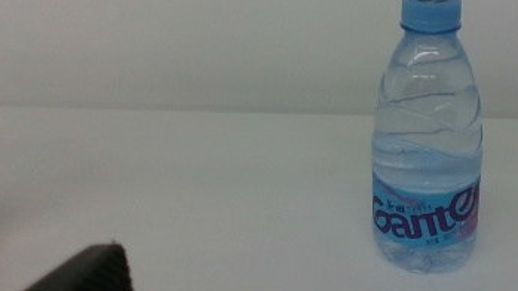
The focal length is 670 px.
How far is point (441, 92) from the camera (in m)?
0.34
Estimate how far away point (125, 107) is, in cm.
68.2
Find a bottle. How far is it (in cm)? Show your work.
Position in the image: (426, 135)
Endpoints: (374, 132), (481, 132)
Apparent span = 481 - 374 = 107 px
Physical span ≈ 5.8 cm
Distance = focal length × physical span / apparent span = 670 × 5.8 / 107 = 36.3 cm
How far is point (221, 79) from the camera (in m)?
0.66
